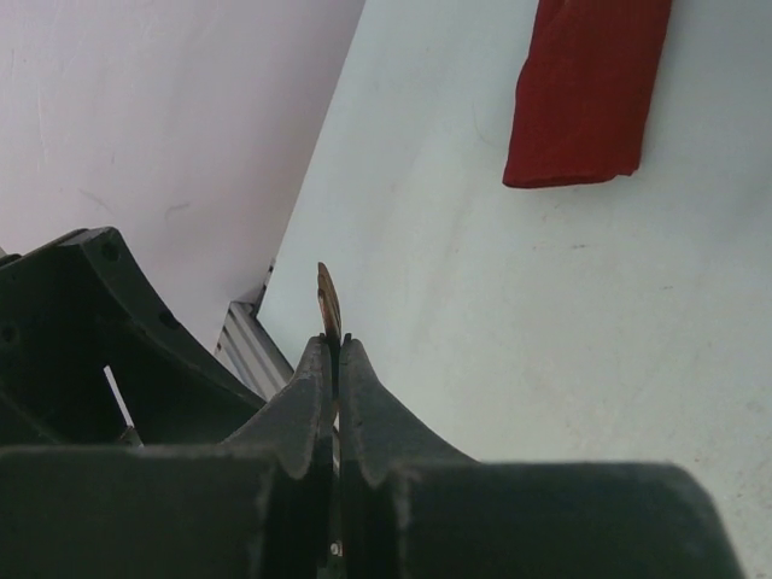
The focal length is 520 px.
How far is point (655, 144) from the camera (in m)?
0.30
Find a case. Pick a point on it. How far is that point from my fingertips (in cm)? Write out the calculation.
Where the fingertips would meet: pixel (336, 349), depth ~ 14.9 cm
Case: pixel (588, 98), depth ~ 31.5 cm
Ahead = object depth - fingertip depth = 31.5 - 14.9 = 16.6 cm
Right of the fingertips ~ 15.2 cm
Down from the fingertips ~ -13.4 cm
Total distance = sqrt(ahead**2 + right**2 + down**2) = sqrt(16.6**2 + 15.2**2 + (-13.4)**2) = 26.2 cm
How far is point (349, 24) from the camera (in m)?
0.66
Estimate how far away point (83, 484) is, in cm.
3.2
